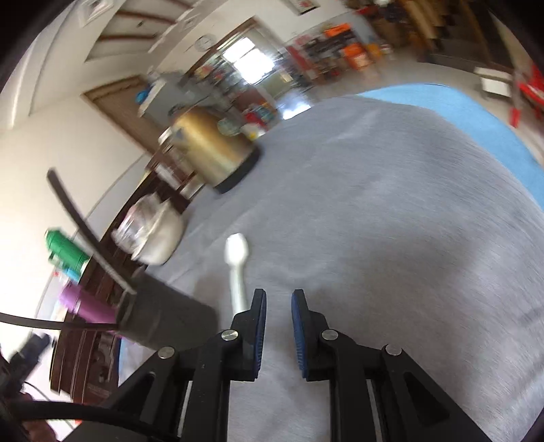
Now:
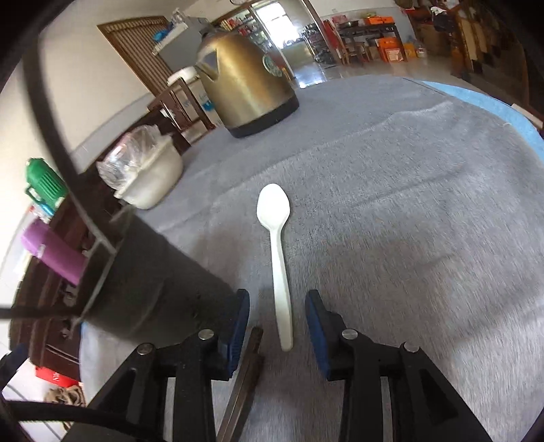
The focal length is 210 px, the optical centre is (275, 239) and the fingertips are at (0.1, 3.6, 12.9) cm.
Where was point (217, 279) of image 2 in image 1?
[210, 310]
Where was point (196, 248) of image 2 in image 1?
[195, 289]
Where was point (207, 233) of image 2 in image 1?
[200, 278]
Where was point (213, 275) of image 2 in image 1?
[208, 308]
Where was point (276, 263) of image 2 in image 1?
[237, 295]
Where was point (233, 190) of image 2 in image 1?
[216, 241]
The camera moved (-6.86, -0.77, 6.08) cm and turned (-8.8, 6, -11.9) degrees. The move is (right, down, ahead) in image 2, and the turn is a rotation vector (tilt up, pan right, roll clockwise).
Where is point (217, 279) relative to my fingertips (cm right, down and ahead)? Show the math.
In image 1: (210, 310)
Lens distortion: too large to triangulate
Depth ≈ 14.1 cm
Right of the camera ≈ -4.1 cm
Down from the camera ≈ 2.8 cm
Offset = (right, down, depth) − fingertips = (-4.1, 2.8, 14.1) − (0.1, 3.6, 12.9) = (-4.2, -0.8, 1.2) cm
Between the fingers? maybe
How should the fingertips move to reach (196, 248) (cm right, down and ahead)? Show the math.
In image 1: (195, 289)
Lens distortion: too large to triangulate
Depth ≈ 22.0 cm
Right of the camera ≈ -8.6 cm
Down from the camera ≈ 0.9 cm
Offset = (right, down, depth) − fingertips = (-8.6, 0.9, 22.0) − (0.1, 3.6, 12.9) = (-8.7, -2.7, 9.1) cm
Between the fingers? no
